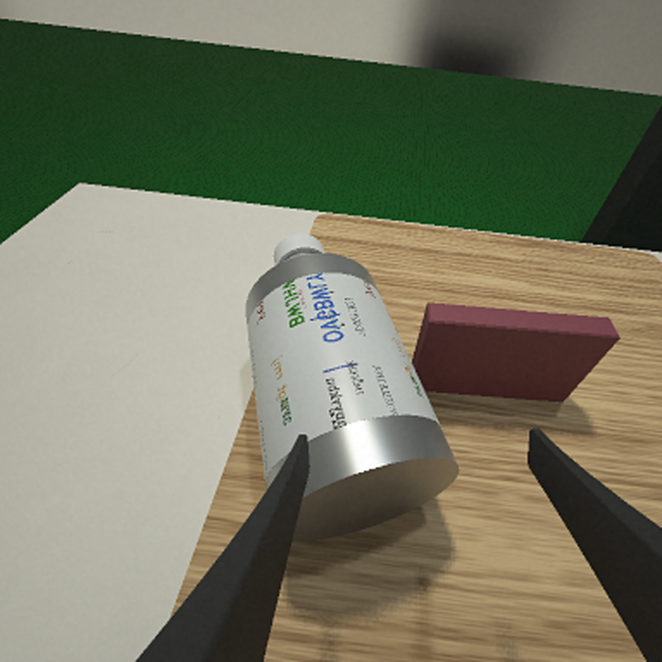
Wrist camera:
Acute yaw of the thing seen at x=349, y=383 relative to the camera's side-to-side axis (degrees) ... 77 deg
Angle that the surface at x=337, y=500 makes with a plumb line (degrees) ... 0 deg
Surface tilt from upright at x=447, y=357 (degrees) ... 0 deg
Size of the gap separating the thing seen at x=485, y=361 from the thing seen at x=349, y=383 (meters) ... 0.009 meters
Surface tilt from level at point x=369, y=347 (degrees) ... 19 deg
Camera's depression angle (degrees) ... 49 deg
